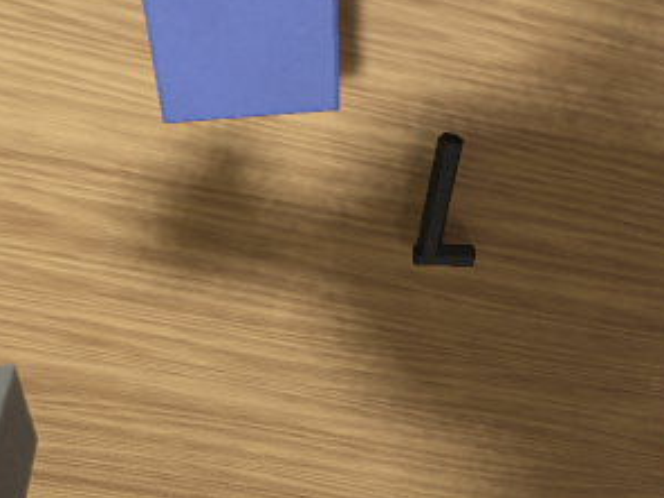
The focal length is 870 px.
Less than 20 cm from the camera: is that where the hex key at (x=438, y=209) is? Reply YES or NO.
NO.
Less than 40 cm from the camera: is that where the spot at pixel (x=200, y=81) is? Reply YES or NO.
YES.
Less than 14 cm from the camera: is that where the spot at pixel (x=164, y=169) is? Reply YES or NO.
NO.
